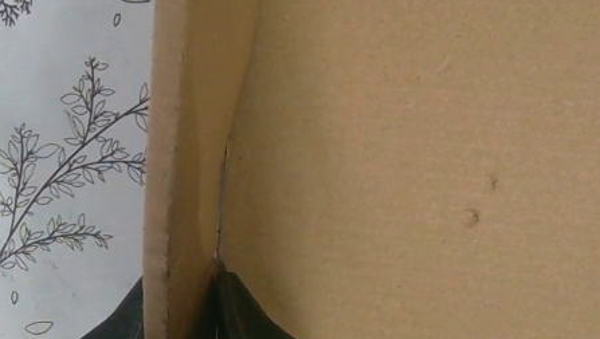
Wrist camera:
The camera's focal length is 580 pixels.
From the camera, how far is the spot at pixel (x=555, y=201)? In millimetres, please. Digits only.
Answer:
145
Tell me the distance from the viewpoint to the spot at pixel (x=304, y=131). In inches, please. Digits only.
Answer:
5.5
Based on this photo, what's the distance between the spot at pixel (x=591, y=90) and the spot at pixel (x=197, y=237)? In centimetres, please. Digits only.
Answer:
9.2
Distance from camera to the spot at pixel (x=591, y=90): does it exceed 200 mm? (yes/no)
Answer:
no
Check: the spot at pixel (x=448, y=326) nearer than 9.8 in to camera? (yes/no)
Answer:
yes
